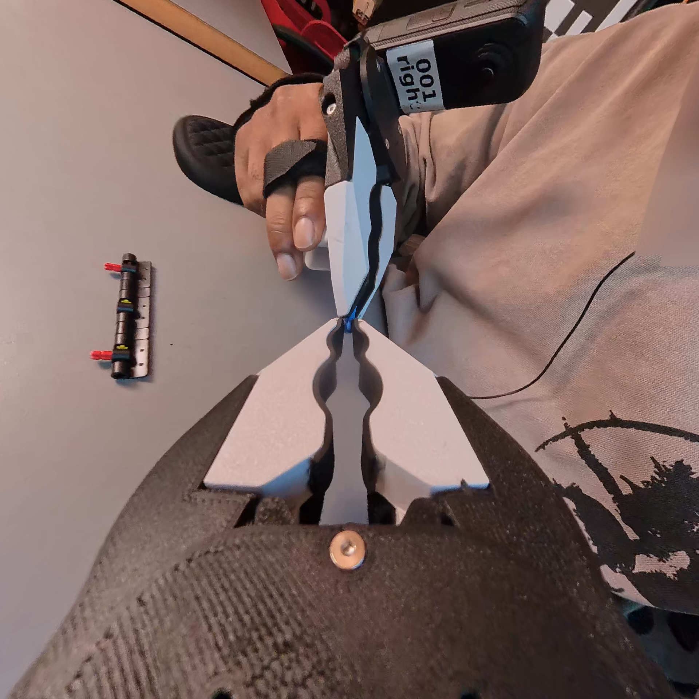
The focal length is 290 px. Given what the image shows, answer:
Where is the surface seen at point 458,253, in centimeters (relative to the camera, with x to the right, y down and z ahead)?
(9.6, -8.4, 25.8)

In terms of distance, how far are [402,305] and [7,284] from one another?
0.261m

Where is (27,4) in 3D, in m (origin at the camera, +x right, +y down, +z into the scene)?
(-0.332, -0.355, 0.302)

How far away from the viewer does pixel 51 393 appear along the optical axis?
0.435 feet

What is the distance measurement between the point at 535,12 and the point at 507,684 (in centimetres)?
23.0

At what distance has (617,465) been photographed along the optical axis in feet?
0.557

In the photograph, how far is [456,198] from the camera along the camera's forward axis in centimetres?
33.3

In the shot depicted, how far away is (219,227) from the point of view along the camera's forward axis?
0.829ft

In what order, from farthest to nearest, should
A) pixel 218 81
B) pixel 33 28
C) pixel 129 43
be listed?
pixel 218 81
pixel 129 43
pixel 33 28

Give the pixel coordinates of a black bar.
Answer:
[130,317]

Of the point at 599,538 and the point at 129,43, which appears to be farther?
the point at 129,43

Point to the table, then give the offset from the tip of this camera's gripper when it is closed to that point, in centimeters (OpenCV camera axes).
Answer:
[75,159], offset (-20.3, -12.7, 6.5)

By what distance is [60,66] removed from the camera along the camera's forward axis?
10.70 inches

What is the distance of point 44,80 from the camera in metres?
0.250

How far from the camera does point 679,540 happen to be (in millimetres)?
151

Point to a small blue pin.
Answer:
(348, 324)

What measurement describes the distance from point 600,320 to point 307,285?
8.50 inches

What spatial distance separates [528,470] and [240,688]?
0.065 m

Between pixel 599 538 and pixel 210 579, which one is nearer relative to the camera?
pixel 210 579

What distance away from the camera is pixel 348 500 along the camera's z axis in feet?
0.563
